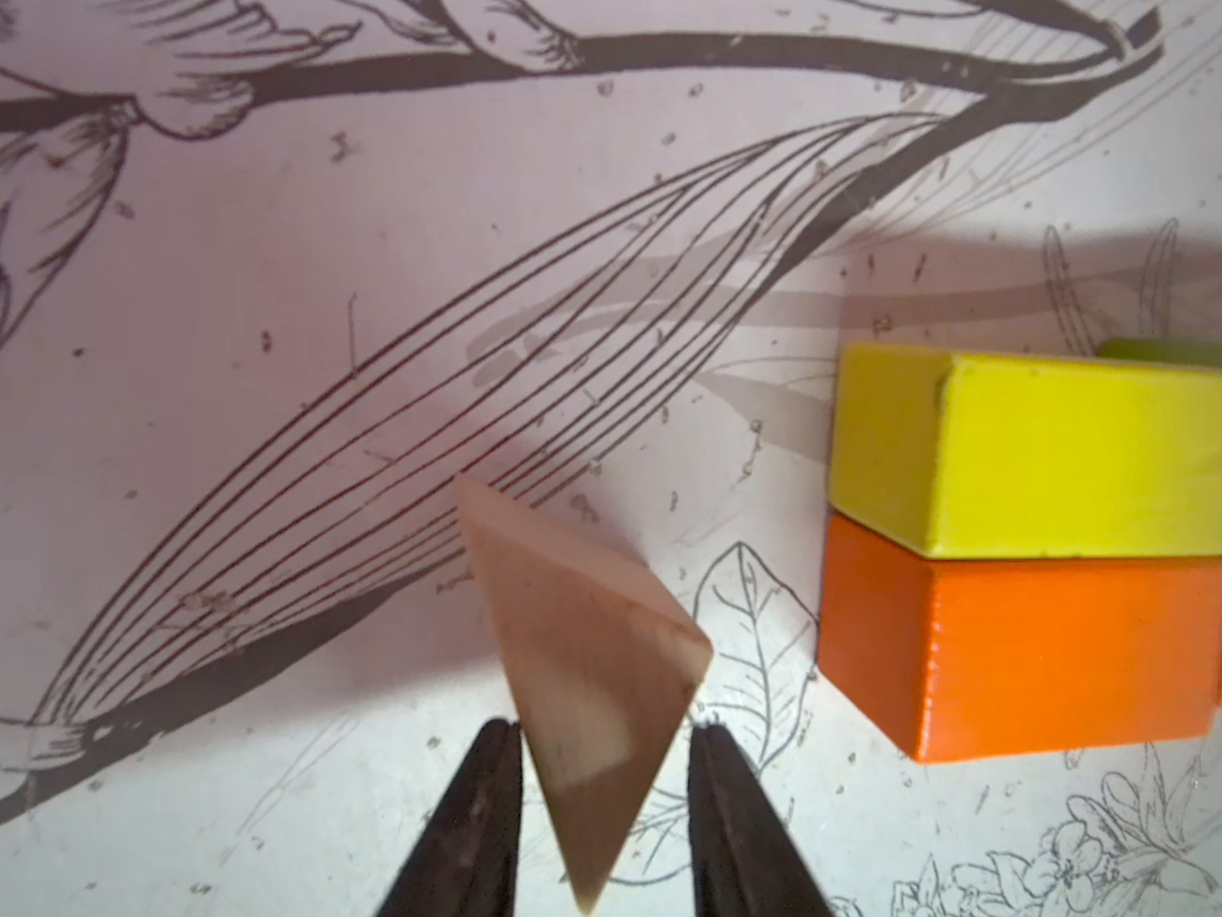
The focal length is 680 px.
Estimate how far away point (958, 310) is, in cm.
13.3
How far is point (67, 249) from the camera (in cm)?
10.0
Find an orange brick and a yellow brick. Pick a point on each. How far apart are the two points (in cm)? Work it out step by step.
Orange brick: at (993, 656), depth ≈ 10.5 cm
Yellow brick: at (993, 455), depth ≈ 10.2 cm
Offset in the image plane ≈ 3.0 cm
Depth offset = 10.5 - 10.2 = 0.3 cm
Distance = √(offset in the image plane² + depth offset²) = √(3.0² + 0.3²) = 3.0 cm
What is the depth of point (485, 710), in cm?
11.9
